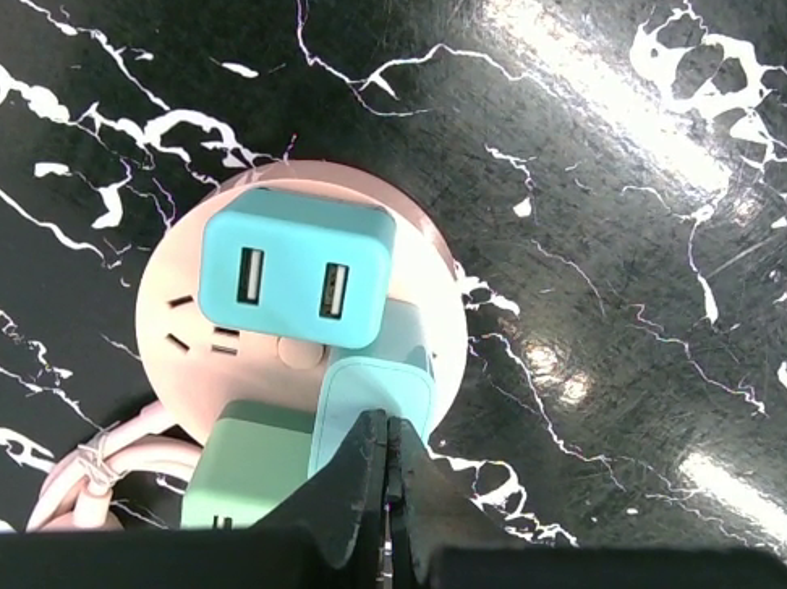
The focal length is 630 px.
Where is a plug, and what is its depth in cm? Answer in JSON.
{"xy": [295, 266], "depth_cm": 13.3}
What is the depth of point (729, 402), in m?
0.23
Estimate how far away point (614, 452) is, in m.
0.24
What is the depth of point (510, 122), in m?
0.19
